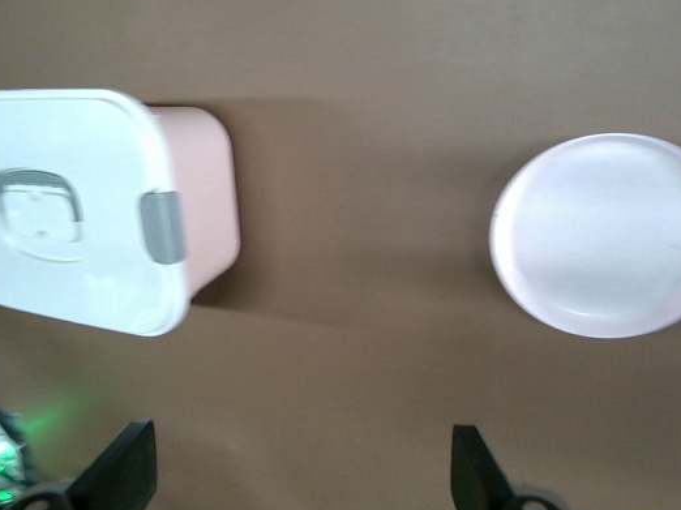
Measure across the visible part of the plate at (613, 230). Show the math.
Physical size ≈ 18.2 cm
Edges: (613, 133), (613, 337)
Apparent size = 337 − 133 = 204 px
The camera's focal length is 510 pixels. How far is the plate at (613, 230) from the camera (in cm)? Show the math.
Distance = focal length × physical size / apparent size = 510 × 18.2 / 204 = 45.5 cm
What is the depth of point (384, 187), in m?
0.518
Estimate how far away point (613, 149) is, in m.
0.422
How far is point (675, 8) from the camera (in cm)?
38.1
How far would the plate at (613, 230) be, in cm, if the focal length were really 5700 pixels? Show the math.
Distance = focal length × physical size / apparent size = 5700 × 18.2 / 204 = 508.5 cm
